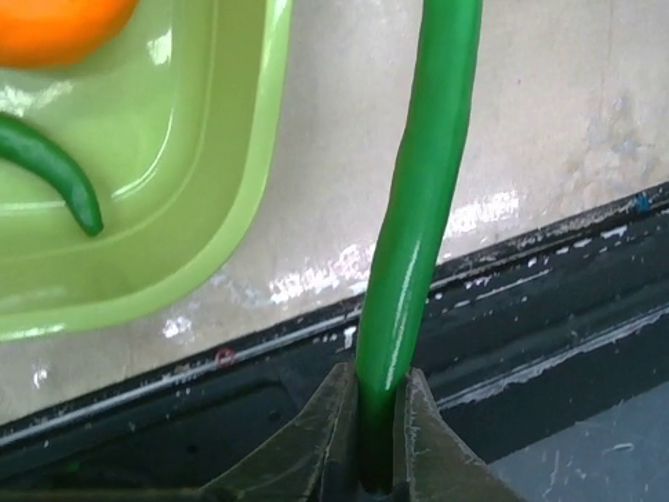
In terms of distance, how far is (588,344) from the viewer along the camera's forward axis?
1.107ft

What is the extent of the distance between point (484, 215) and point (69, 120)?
198mm

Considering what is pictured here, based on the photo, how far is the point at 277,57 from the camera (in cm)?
19.6

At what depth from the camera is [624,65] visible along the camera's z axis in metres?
0.32

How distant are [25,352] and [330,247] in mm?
140

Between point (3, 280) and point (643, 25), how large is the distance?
0.33 meters

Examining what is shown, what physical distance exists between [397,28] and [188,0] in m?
0.09

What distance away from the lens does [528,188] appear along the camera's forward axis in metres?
0.32

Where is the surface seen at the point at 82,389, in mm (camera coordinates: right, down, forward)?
(-112, 63, 281)

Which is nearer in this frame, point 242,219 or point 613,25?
point 242,219

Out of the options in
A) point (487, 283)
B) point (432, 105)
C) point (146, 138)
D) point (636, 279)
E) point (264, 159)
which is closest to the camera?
point (432, 105)

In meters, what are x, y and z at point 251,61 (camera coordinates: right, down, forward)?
(-0.027, -0.062, 0.204)

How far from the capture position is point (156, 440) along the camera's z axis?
28.8 cm

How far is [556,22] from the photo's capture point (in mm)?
302

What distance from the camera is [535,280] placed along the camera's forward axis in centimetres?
32.5

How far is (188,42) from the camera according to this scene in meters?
0.26

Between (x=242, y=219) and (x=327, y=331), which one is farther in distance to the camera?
(x=327, y=331)

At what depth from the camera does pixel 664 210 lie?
340mm

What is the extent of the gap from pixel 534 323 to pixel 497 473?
0.303ft

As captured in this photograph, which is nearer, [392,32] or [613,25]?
[392,32]

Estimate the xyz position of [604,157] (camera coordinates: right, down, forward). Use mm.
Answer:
(154, -53, 325)

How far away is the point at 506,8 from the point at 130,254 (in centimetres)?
21.3

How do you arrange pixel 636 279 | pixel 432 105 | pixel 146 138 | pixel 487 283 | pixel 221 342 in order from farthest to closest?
1. pixel 636 279
2. pixel 487 283
3. pixel 221 342
4. pixel 146 138
5. pixel 432 105
